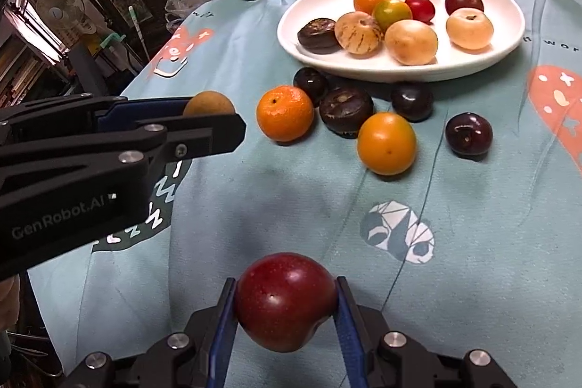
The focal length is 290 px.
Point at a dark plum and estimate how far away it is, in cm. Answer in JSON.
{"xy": [468, 130], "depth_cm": 14.6}
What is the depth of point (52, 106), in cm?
9.8
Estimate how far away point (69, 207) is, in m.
0.051
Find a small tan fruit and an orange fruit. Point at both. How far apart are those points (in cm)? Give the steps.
Small tan fruit: pixel (209, 103), depth ≈ 12.4 cm
Orange fruit: pixel (285, 113), depth ≈ 20.2 cm
Offset across the image ≈ 4.0 cm
Depth offset = 20.2 - 12.4 = 7.8 cm
Total distance = √(offset across the image² + depth offset²) = √(4.0² + 7.8²) = 8.8 cm
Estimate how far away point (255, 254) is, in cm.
18.9
